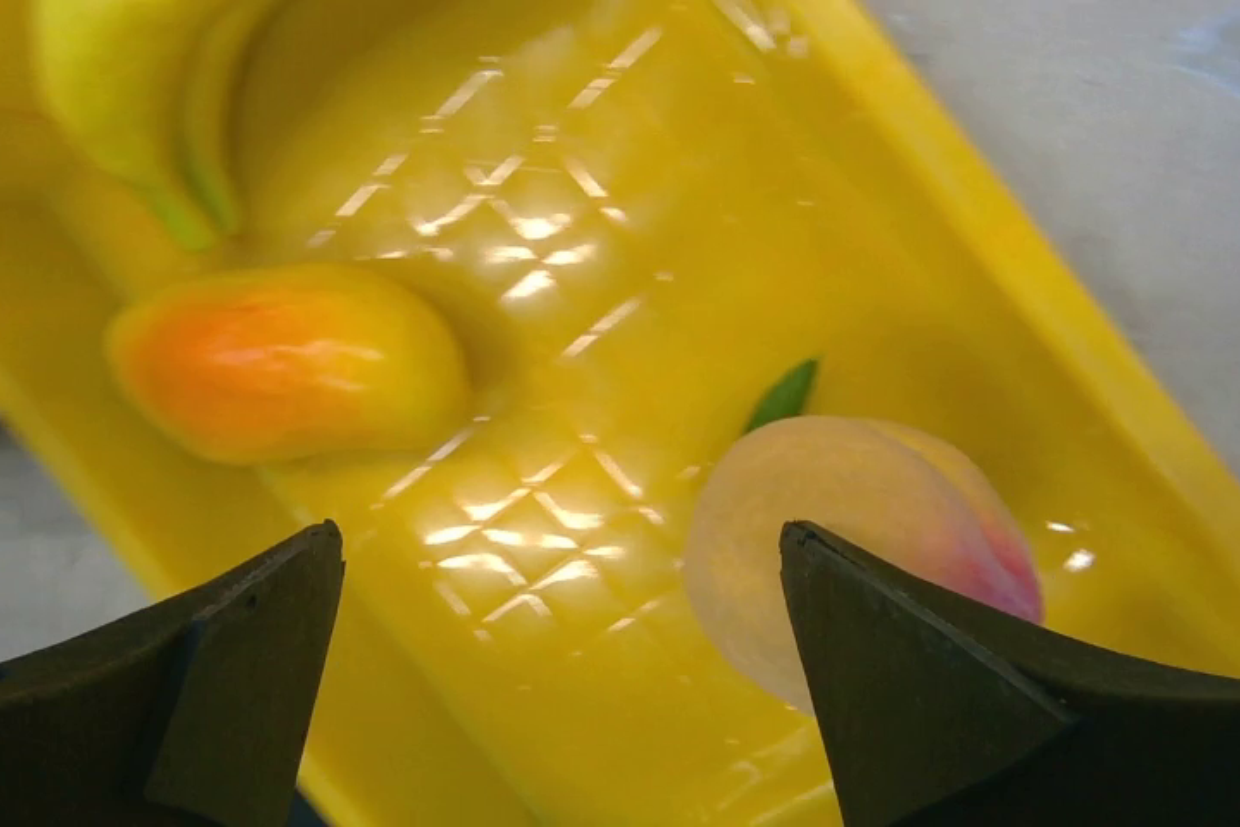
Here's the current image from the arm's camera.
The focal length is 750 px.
Measured point to point, the banana located at (138, 59) and the peach-coloured fruit located at (285, 362) are 8.5 cm apart.
Width-wise, the peach-coloured fruit located at (285, 362) comes in at 5.6 cm.
The estimate for the length of the peach-coloured fruit located at (285, 362) is 10.7 cm.
